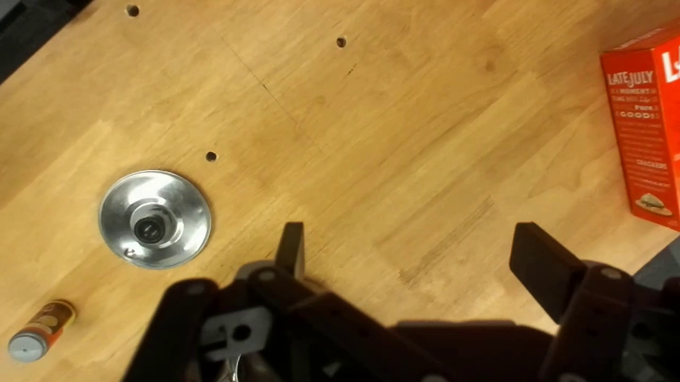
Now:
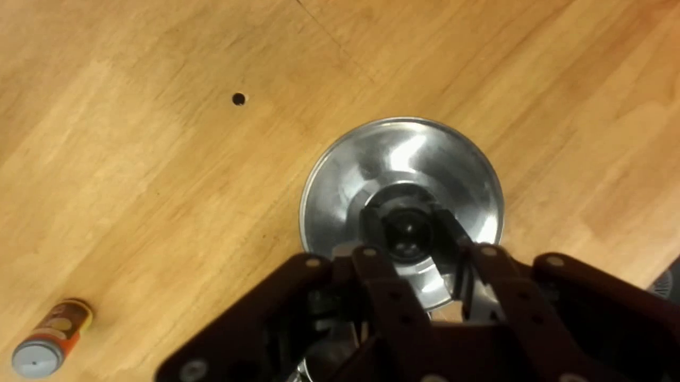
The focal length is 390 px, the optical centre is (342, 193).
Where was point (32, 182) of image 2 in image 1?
[41, 206]
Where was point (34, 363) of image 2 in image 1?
[24, 350]
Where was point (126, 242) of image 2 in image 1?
[109, 259]
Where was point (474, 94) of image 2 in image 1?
[405, 168]
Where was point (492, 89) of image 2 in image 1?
[421, 166]
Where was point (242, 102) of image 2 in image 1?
[213, 159]
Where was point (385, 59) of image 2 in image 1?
[333, 135]
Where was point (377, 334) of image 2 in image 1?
on the gripper
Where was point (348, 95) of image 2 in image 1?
[300, 161]
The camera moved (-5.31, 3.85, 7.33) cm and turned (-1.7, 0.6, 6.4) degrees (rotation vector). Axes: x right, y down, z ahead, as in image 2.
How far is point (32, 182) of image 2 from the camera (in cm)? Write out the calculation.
Match in image 1: (41, 206)
Lens distortion: small
With the camera's turn undone = (41, 206) rotated by (1.7, -0.6, -6.4) degrees = (38, 228)
Disparity in y = 228 - 182 = 46 px
Pixels from centre = 228 - 193 = 35 px
Depth = (focal length * move down - pixels from centre * move ahead) / disparity = (390 * 3.85 - 35 * 7.33) / 46 = (1501.5 - 256.55) / 46 = 1244.95 / 46 = 27.1 cm
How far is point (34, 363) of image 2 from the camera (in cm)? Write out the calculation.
Match in image 1: (24, 350)
Lens distortion: small
With the camera's turn undone = (24, 350) rotated by (1.7, -0.6, -6.4) degrees = (40, 372)
Disparity in y = 372 - 363 = 9 px, too small to triangulate
Estimated depth: about 24.3 cm
